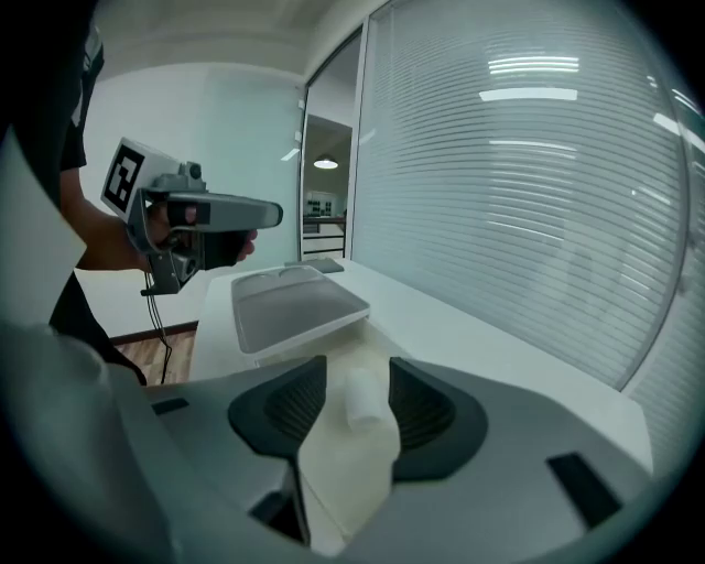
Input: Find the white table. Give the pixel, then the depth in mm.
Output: (464, 329), 319 mm
